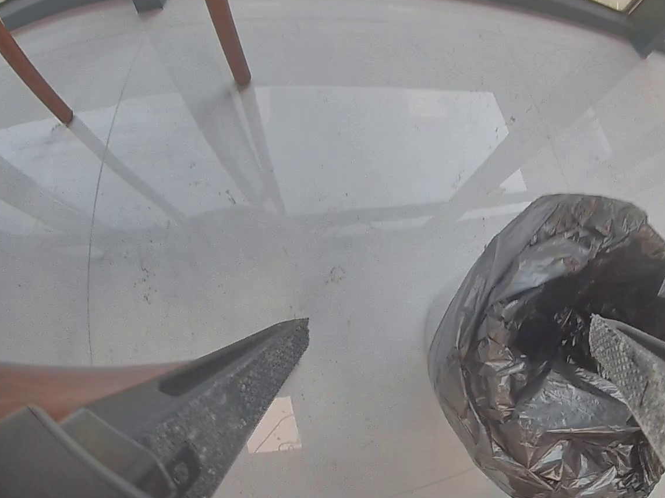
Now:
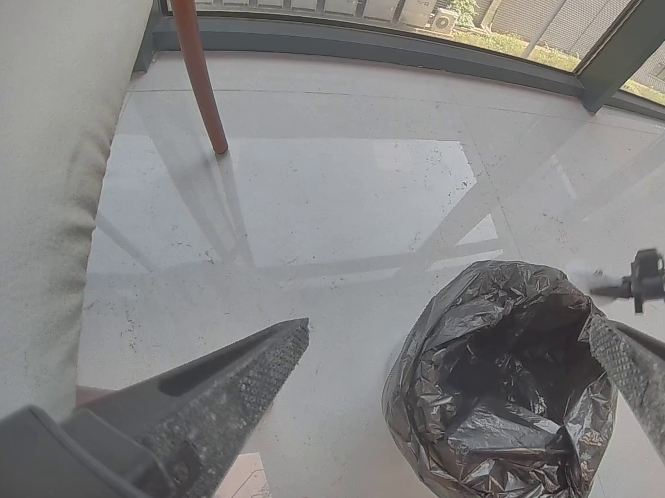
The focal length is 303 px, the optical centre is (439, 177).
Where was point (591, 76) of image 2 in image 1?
[641, 17]
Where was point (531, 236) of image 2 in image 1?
[583, 180]
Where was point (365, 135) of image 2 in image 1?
[403, 63]
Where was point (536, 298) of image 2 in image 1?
[623, 240]
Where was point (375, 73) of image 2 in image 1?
[412, 0]
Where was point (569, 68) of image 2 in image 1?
[618, 7]
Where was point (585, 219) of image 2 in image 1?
[638, 166]
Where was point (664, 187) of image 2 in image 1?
out of view
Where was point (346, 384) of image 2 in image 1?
[381, 337]
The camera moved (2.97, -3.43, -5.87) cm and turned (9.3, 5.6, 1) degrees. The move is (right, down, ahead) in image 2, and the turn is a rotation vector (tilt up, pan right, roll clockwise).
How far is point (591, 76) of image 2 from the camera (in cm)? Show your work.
Same point in image 1: (641, 17)
Lens distortion: too large to triangulate
Depth by eye ≈ 110.3 cm
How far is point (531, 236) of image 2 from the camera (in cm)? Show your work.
Same point in image 1: (583, 180)
Lens distortion: too large to triangulate
Depth by eye ≈ 65.2 cm
